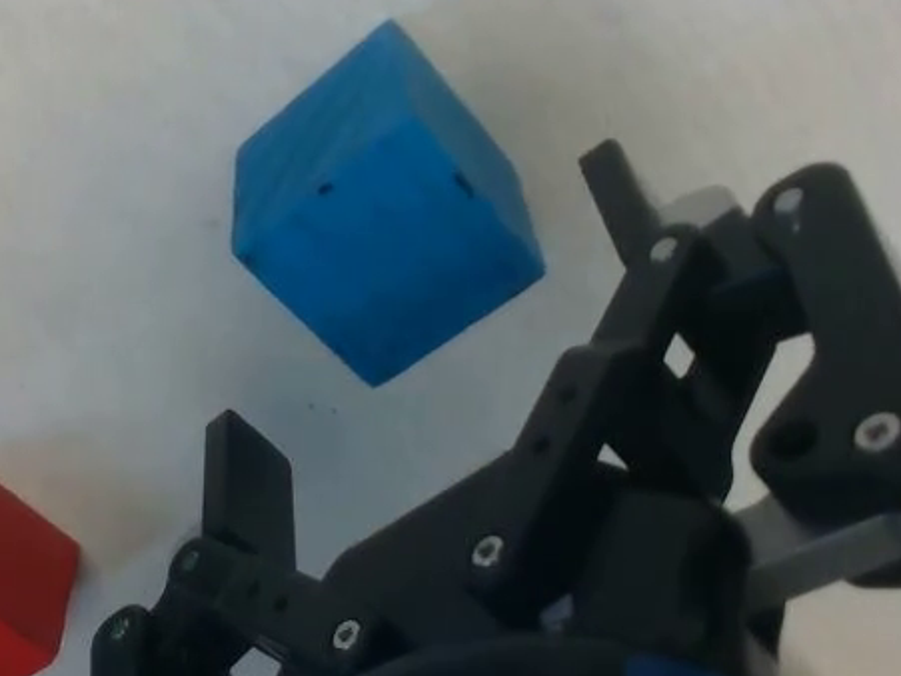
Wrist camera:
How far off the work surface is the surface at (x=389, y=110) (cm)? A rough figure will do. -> approx. 4 centimetres
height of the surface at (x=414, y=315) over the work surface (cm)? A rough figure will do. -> approx. 5 centimetres
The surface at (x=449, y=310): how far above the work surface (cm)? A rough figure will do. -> approx. 5 centimetres
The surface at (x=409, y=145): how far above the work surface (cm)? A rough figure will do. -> approx. 5 centimetres
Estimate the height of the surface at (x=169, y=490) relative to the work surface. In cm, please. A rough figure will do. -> approx. 0 centimetres
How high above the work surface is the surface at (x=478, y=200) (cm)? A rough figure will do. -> approx. 5 centimetres
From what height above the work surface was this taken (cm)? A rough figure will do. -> approx. 28 centimetres
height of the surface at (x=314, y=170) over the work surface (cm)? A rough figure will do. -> approx. 4 centimetres
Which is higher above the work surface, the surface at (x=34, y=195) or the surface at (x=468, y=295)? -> the surface at (x=468, y=295)
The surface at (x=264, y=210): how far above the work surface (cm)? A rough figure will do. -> approx. 4 centimetres
